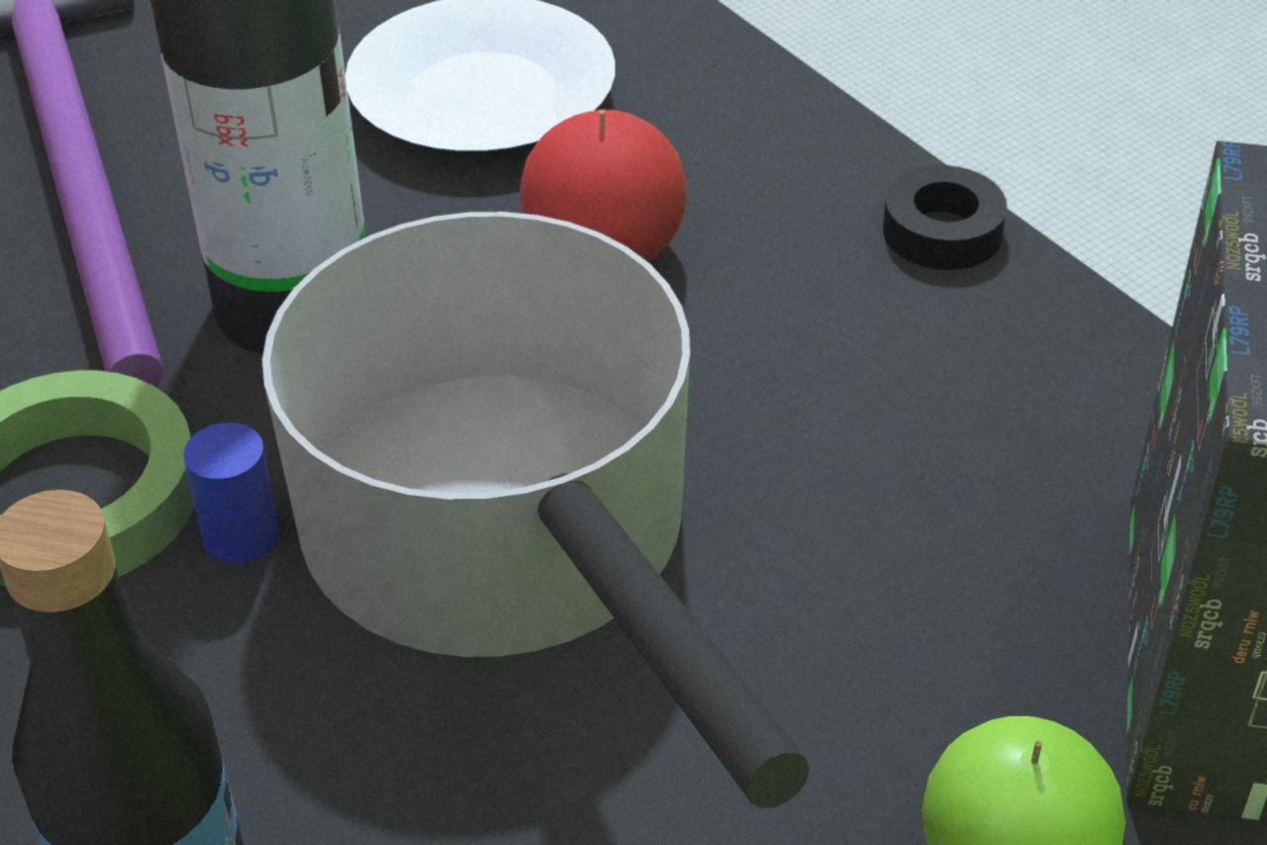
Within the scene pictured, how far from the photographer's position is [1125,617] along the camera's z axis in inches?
32.53

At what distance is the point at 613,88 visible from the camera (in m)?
1.096

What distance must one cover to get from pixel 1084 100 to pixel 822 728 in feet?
6.288

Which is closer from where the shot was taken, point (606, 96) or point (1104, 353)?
point (1104, 353)

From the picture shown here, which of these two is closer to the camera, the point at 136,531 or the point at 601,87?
the point at 136,531

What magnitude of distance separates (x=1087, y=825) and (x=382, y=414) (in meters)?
0.375

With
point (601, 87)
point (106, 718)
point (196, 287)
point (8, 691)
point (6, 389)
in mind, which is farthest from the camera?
point (601, 87)

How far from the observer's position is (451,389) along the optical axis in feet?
3.022

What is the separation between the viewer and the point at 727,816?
0.759 meters

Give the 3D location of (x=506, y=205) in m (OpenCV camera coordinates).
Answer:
(-0.064, -0.110, 1.024)

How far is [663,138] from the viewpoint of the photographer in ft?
3.147

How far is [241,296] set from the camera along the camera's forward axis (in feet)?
3.026

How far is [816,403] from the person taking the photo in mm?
918

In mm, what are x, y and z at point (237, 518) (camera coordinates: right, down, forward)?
(-163, 40, 833)

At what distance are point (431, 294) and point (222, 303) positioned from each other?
0.368 feet

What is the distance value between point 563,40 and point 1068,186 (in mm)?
1446

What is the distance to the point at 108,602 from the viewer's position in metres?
0.564

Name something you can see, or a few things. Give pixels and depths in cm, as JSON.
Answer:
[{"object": "cylinder", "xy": [232, 492], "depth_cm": 82.2}]
